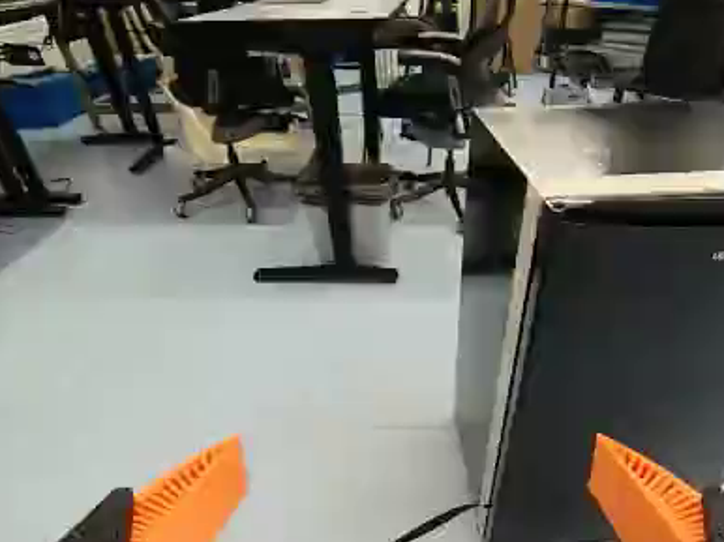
Calculate the distance from the fridge door near (702, 357) to the spot at pixel (134, 511).
(A) 0.390 m (B) 0.681 m
=> (B) 0.681 m
Calculate the distance from the spot at pixel (392, 437) to the floor near (327, 441).
(A) 0.174 m (B) 0.112 m (C) 0.073 m
=> (A) 0.174 m
Calculate the distance from the spot at pixel (402, 391) to the spot at pixel (0, 439).
(A) 1.980 m (B) 3.531 m (C) 1.110 m (D) 0.622 m
=> (C) 1.110 m
Calculate the distance from the spot at pixel (276, 188) to the spot at pixel (70, 252).
(A) 0.259 m (B) 0.129 m (C) 0.517 m (D) 1.035 m
=> (D) 1.035 m
Work out whether the floor near (327, 441) or the fridge door near (702, 357) is the more distant one.
(A) the fridge door (B) the floor
=> (B) the floor
